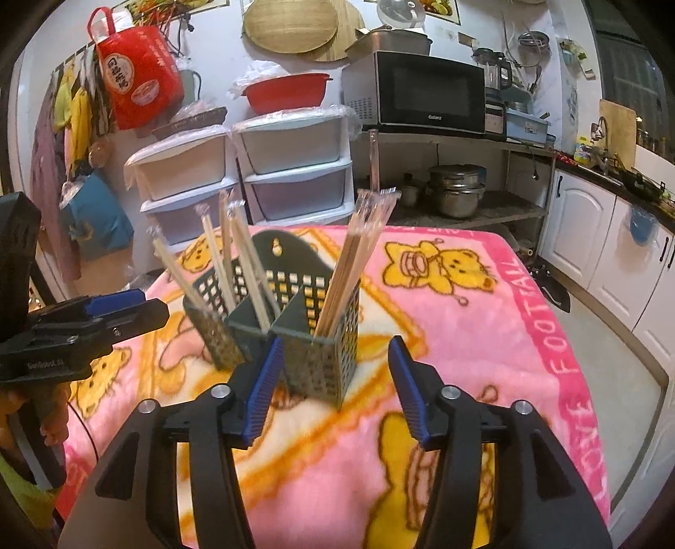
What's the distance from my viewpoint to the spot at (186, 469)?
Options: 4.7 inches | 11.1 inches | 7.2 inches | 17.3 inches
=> 7.2 inches
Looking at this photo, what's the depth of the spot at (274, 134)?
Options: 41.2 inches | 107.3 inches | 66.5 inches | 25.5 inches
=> 25.5 inches
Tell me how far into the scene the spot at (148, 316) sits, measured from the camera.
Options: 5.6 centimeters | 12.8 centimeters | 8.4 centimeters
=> 12.8 centimeters
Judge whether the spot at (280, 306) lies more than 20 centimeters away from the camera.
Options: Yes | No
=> Yes
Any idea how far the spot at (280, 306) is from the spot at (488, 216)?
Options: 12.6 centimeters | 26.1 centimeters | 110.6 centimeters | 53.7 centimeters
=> 110.6 centimeters
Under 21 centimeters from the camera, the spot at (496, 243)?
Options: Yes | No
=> No
